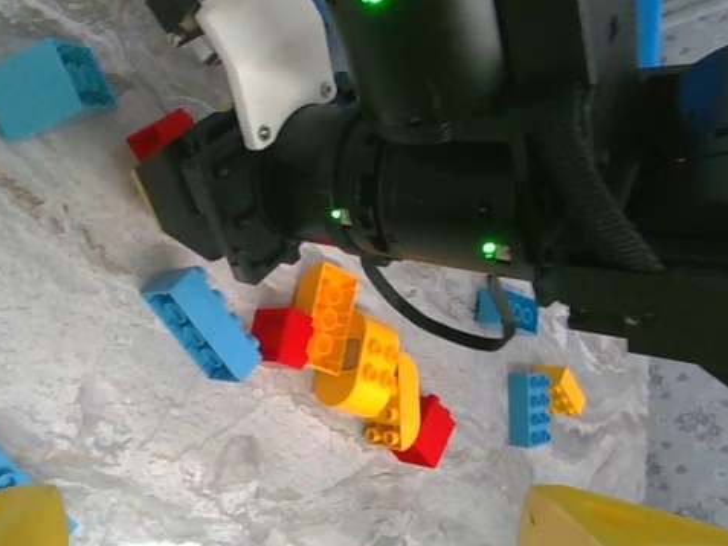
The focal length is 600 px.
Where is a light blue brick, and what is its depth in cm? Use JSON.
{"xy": [528, 389], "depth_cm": 51.5}
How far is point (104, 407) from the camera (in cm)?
29.6
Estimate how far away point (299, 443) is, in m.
0.375
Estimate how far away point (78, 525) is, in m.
0.285
